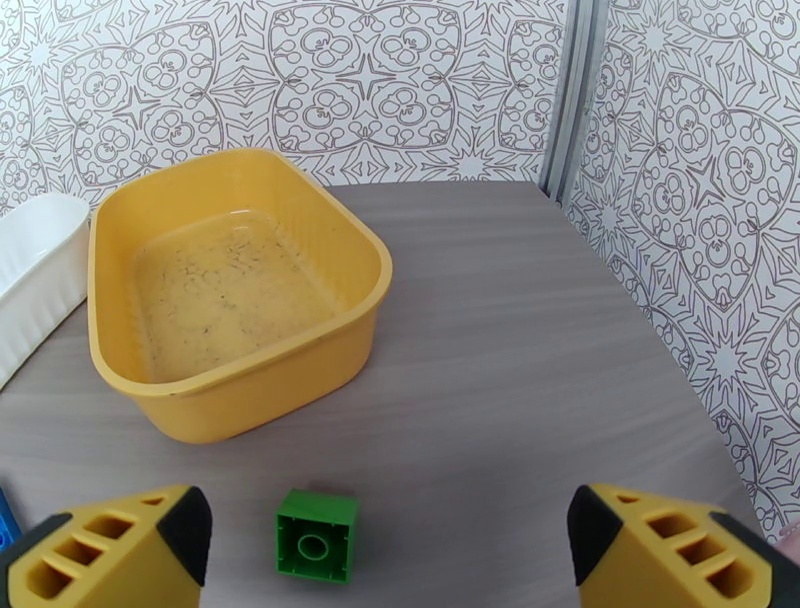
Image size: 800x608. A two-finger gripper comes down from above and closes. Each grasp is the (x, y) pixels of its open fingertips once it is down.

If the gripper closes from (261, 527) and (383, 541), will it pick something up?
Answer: Yes

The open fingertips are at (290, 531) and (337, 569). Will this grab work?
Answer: No

